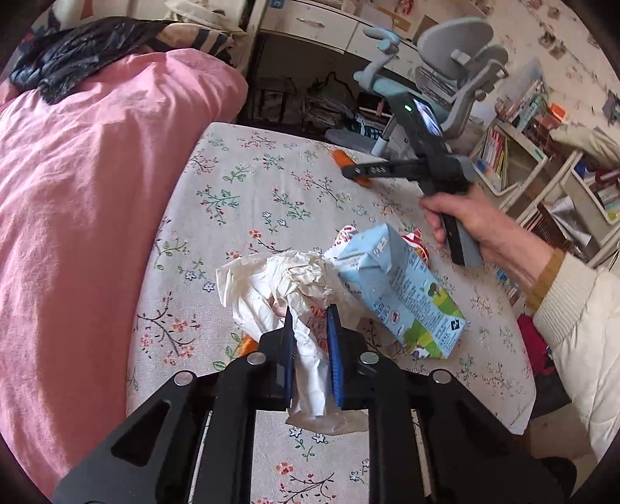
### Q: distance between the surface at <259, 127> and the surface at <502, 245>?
about 134.8 cm

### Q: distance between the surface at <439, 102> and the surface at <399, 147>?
about 51.4 cm

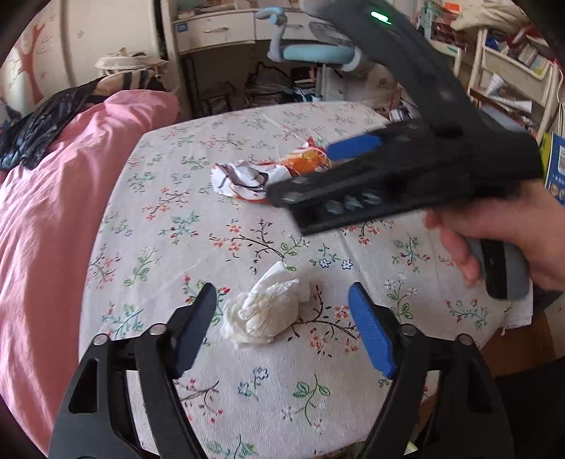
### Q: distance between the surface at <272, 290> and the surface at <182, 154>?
about 25.4 cm

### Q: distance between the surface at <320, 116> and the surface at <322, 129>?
about 5.9 cm

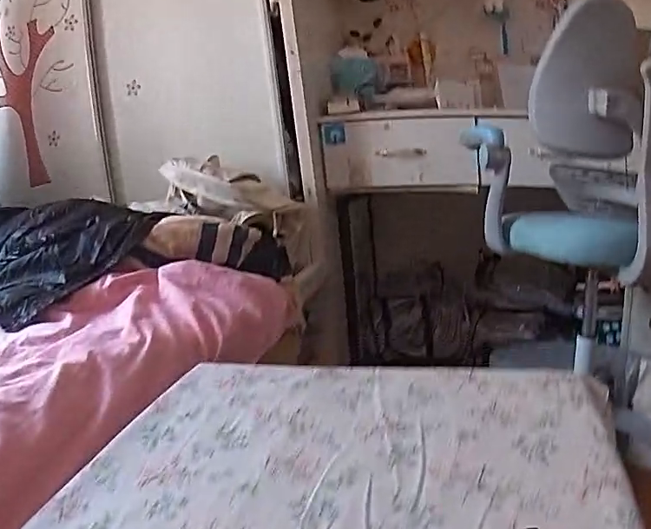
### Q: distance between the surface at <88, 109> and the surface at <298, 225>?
about 77.9 cm

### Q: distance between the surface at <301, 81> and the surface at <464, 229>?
about 83.2 cm

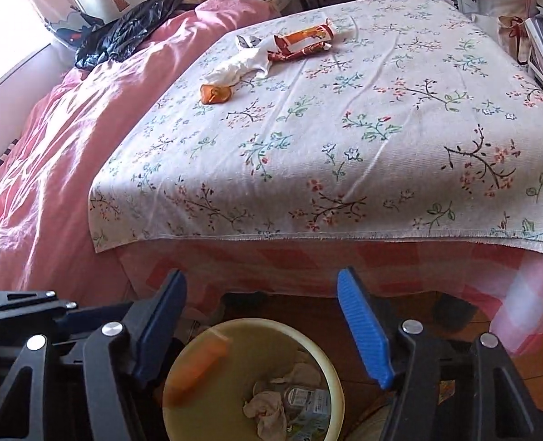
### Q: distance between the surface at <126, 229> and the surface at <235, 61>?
about 25.8 cm

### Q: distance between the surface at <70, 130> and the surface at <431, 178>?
about 51.3 cm

